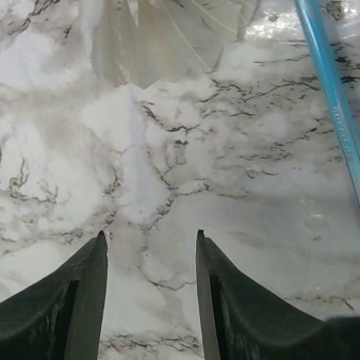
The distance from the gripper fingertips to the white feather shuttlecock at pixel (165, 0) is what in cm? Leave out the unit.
10.7

